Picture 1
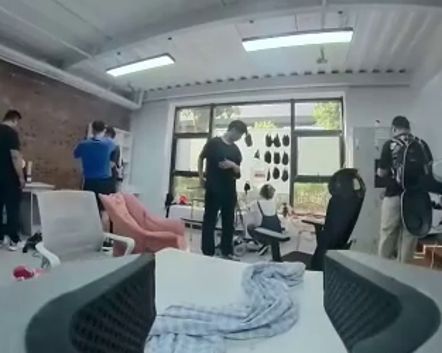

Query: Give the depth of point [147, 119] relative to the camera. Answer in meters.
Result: 4.65 meters.
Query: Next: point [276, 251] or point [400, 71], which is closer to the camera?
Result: Point [276, 251].
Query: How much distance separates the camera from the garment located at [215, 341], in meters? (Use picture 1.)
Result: 0.38 meters.
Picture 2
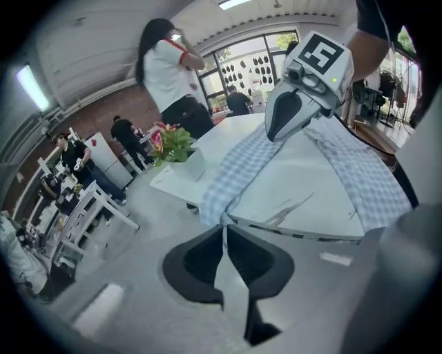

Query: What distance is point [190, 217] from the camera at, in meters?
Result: 1.06 meters.
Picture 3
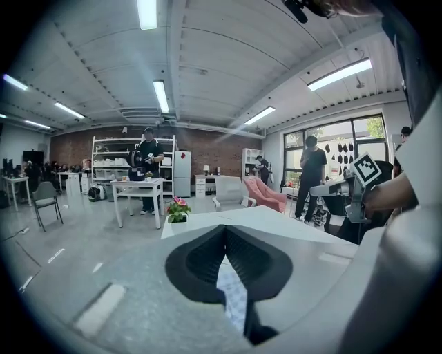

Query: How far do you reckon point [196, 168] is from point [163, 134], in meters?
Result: 1.77 meters.
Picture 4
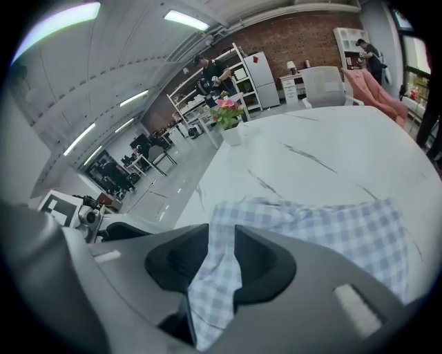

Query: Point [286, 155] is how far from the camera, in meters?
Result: 0.23 meters.
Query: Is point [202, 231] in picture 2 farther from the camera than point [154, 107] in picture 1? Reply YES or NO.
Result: NO.
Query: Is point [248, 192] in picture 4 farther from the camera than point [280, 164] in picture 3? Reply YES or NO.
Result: NO.
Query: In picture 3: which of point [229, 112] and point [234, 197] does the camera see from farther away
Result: Point [229, 112].
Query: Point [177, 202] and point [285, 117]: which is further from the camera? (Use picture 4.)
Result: Point [177, 202].
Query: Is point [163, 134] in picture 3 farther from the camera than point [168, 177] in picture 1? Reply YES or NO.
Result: NO.
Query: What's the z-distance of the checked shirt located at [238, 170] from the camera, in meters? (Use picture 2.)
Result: 0.23 meters.
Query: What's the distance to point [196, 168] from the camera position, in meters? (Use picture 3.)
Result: 3.89 meters.
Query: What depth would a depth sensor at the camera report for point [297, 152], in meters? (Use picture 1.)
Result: 3.72 meters.
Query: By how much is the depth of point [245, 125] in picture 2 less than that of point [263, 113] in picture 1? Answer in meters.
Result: 3.45 meters.
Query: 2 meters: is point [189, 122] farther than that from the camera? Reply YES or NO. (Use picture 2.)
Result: NO.
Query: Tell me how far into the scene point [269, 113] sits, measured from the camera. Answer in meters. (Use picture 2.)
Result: 0.17 meters.
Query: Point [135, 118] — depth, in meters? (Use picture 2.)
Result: 2.51 meters.
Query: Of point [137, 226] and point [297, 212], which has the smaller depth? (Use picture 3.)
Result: Point [137, 226].
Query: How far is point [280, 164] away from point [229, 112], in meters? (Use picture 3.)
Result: 2.78 meters.
